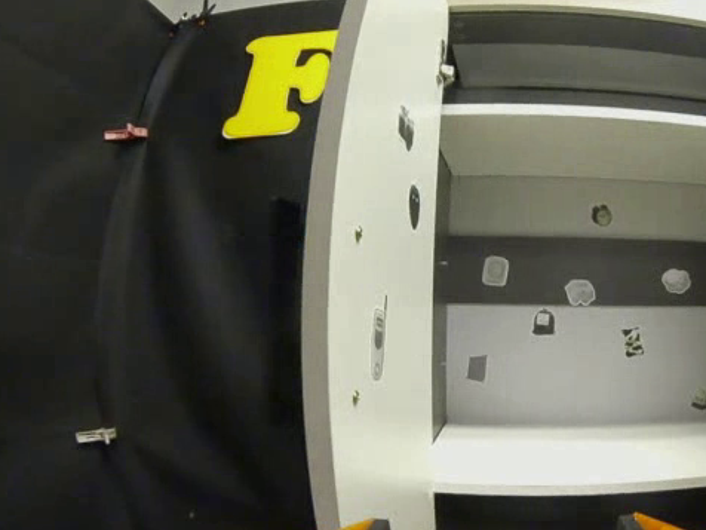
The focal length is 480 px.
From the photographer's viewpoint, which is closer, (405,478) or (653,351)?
(405,478)

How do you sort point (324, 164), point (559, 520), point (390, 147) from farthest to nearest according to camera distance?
point (559, 520) > point (390, 147) > point (324, 164)

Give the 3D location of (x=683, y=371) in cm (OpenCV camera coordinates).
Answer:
(50.3, 18.9, 58.7)

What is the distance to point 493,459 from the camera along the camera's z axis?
0.500 m

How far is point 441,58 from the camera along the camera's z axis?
0.470m

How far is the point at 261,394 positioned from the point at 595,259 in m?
0.652

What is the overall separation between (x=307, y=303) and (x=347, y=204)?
6.2cm

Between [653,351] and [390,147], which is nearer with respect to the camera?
[390,147]

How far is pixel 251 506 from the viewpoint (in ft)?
2.786

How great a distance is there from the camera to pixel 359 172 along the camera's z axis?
26.2 cm

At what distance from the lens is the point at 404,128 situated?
0.345 metres

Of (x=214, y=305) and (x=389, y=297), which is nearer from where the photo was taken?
(x=389, y=297)

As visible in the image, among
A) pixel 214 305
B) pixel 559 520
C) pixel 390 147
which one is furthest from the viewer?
pixel 214 305

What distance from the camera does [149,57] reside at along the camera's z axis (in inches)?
40.38

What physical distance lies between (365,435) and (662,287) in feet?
1.929

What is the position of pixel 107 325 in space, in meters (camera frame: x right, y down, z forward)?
(-0.537, 0.127, 0.913)

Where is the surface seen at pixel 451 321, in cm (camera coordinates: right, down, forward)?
(14.9, 9.8, 70.9)

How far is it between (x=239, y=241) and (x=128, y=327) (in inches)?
13.32

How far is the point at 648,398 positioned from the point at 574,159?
1.437 ft

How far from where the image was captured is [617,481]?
0.378 meters

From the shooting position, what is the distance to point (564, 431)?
588 millimetres

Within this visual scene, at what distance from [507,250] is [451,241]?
89 mm

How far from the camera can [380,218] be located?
0.985ft
